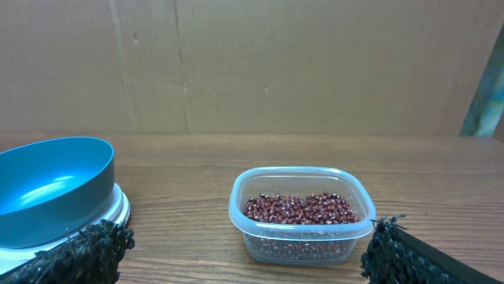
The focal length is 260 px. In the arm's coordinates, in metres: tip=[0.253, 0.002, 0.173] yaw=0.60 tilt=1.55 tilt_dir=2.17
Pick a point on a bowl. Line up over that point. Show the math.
Bowl: at (57, 172)
Going straight down, the gripper lands: below the picture
Offset right in the picture ≈ -0.285 m
Offset up in the picture ≈ 0.242 m
Picture right, in the arm's axes = (cos(yaw), sin(yaw)) = (cos(0.60), sin(0.60)) = (0.825, 0.565)
Picture up, in the arm's axes = (-sin(yaw), cos(yaw)) = (-0.565, 0.825)
Move = offset right × picture right + offset up × picture up = -0.285 × (0.825, 0.565) + 0.242 × (-0.565, 0.825) = (-0.372, 0.039) m
New position = tip + move = (0.253, 0.002) + (-0.372, 0.039) = (-0.119, 0.041) m
Length of the move = √((-0.372)² + 0.039²) = 0.374 m
Lined up before moving (within 0.02 m)? 0.374 ≥ 0.02, so no
